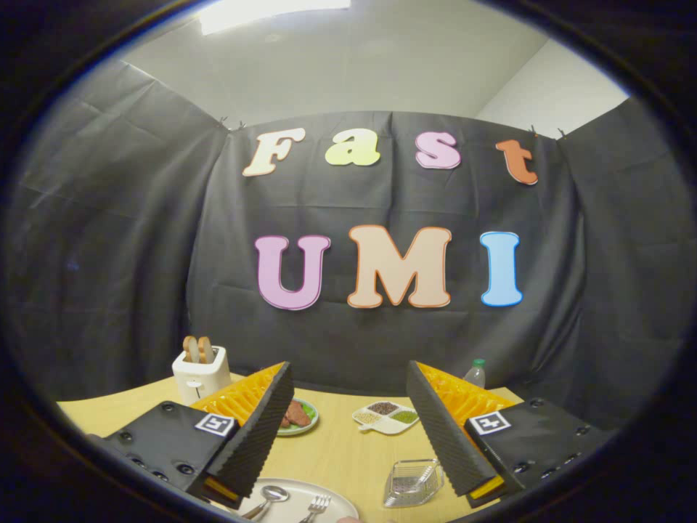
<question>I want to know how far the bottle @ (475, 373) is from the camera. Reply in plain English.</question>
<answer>The image puts the bottle @ (475, 373) at a depth of 0.427 m.</answer>
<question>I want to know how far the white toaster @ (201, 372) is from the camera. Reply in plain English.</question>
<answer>The image puts the white toaster @ (201, 372) at a depth of 0.420 m.</answer>
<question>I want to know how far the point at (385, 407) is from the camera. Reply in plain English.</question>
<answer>The image puts the point at (385, 407) at a depth of 0.540 m.</answer>
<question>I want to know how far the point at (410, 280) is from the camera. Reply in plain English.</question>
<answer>The image puts the point at (410, 280) at a depth of 0.735 m.</answer>
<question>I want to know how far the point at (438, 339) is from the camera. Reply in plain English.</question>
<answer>The image puts the point at (438, 339) at a depth of 0.693 m.</answer>
